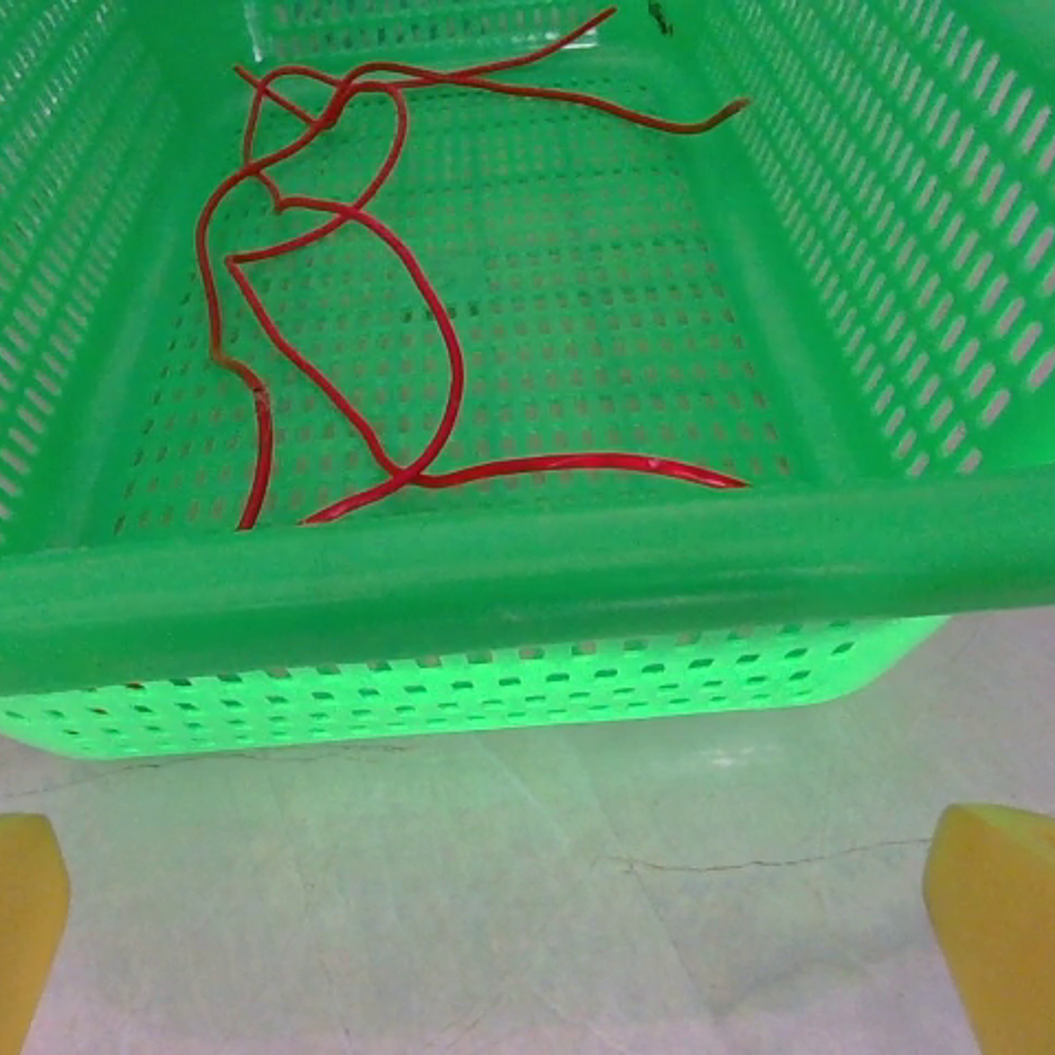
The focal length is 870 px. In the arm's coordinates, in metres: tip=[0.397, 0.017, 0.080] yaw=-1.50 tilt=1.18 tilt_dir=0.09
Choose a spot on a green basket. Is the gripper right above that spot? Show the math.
Green basket: pixel (447, 576)
Going straight down, the gripper lands at: (520, 1010)
Error right in the image ~ -0.003 m
Error up in the image ~ 0.016 m
Image right, in the arm's axes = (cos(yaw), sin(yaw)) = (cos(-1.50), sin(-1.50)) = (0.071, -0.997)
Image up, in the arm's axes = (-sin(yaw), cos(yaw)) = (0.997, 0.071)
Move = error right * image right + error up * image up = -0.003 * (0.071, -0.997) + 0.016 * (0.997, 0.071) = (0.016, 0.004) m
New position = tip + move = (0.397, 0.017) + (0.016, 0.004) = (0.413, 0.021) m
Distance to move = sqrt(0.016**2 + 0.004**2) = 0.016 m
Lined up (within 0.02 m)? 0.016 < 0.02, so yes
